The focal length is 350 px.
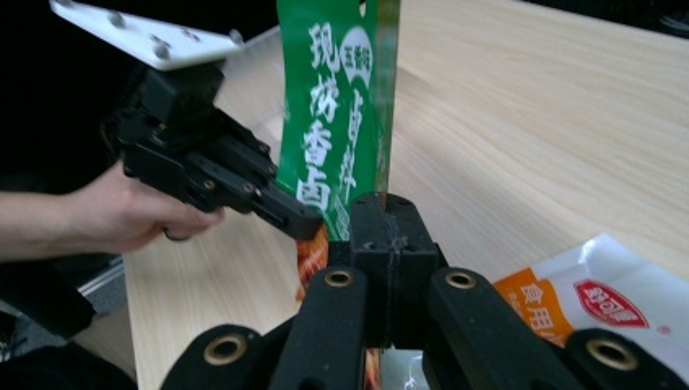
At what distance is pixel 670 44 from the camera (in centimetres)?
36.0

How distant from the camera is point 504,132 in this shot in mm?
343

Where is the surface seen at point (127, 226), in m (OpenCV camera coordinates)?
(-0.160, 0.023, 0.259)

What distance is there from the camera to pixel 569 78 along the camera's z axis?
36.8 cm

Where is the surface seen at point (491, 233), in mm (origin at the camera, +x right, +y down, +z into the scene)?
(116, 30, 278)

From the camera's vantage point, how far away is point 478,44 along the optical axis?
454 mm

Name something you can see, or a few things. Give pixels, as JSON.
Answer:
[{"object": "pouch", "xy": [342, 122]}]

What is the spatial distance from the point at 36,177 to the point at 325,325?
54.3 centimetres

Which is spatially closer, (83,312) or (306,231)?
(306,231)

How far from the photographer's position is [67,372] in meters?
0.359

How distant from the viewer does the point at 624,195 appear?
0.880 feet

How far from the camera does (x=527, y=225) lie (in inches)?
10.81

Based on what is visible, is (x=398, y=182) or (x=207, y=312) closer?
(x=207, y=312)

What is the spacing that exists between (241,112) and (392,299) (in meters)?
0.416

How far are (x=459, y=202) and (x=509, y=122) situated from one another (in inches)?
4.36

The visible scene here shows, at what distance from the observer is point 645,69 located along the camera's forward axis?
13.72 inches

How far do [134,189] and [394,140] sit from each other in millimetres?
246

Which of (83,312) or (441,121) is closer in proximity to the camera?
(441,121)
